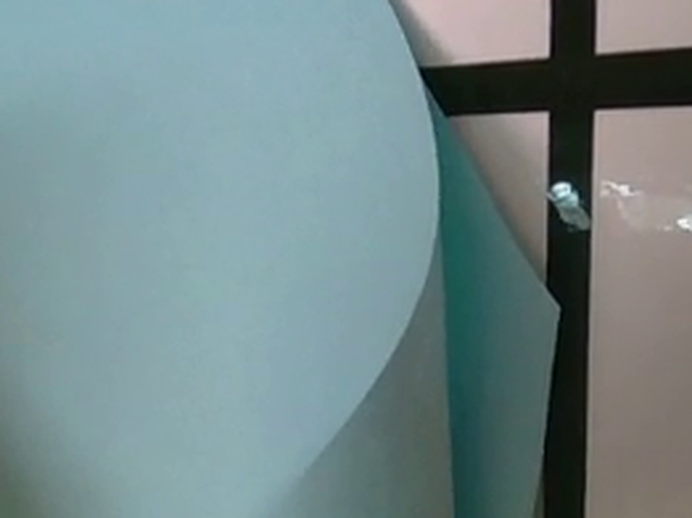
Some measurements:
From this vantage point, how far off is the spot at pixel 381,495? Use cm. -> 9 cm, roughly.
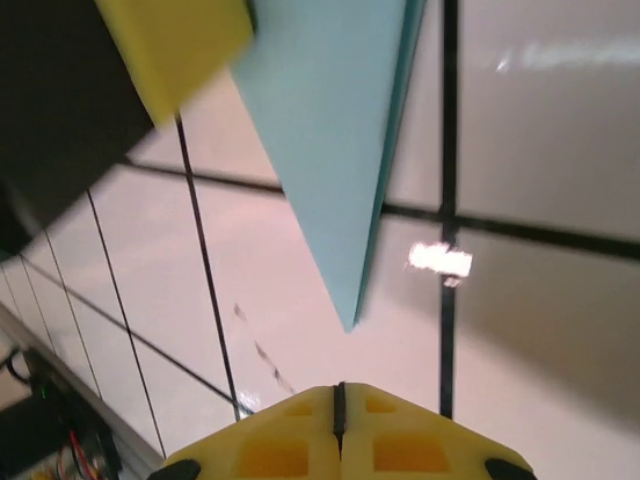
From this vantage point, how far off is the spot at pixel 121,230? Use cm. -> 22 cm, roughly.
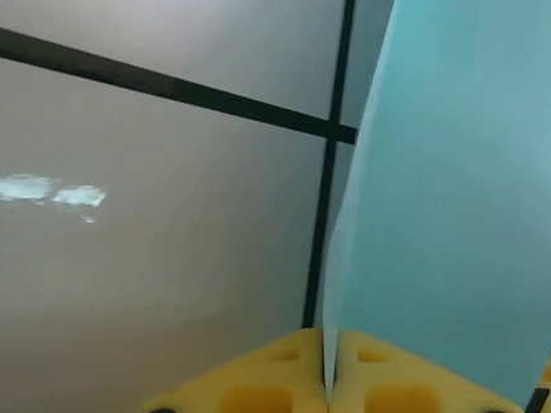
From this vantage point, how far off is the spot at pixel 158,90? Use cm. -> 8 cm, roughly.
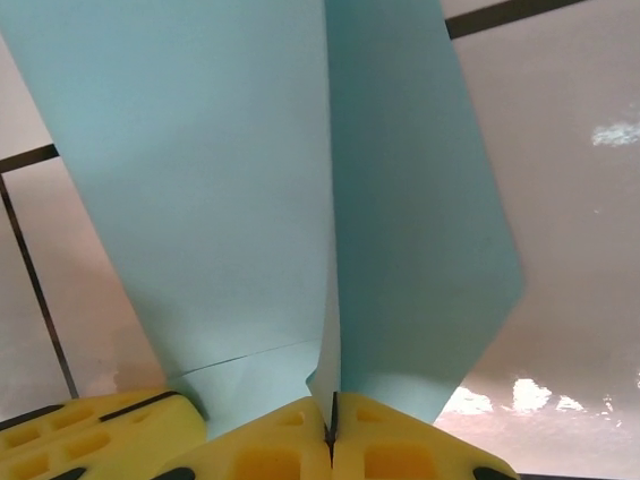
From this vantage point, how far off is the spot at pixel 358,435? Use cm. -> 7 cm, roughly.
